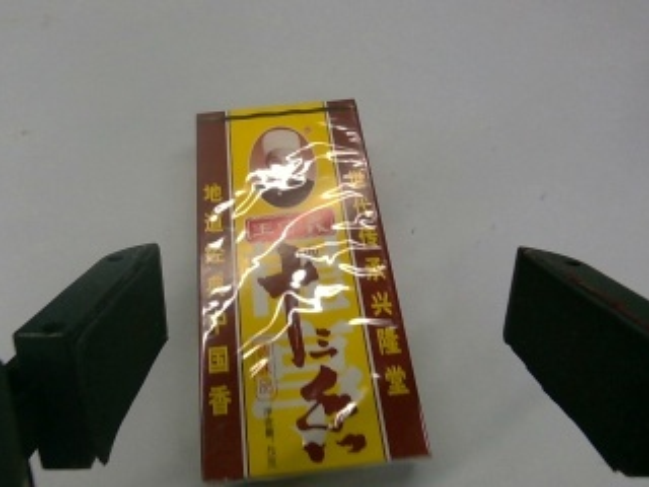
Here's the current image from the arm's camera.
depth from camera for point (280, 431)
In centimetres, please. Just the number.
11.2
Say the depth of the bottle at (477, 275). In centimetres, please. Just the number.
Not in the image
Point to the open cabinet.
No open cabinet visible
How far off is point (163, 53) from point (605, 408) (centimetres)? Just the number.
20.9
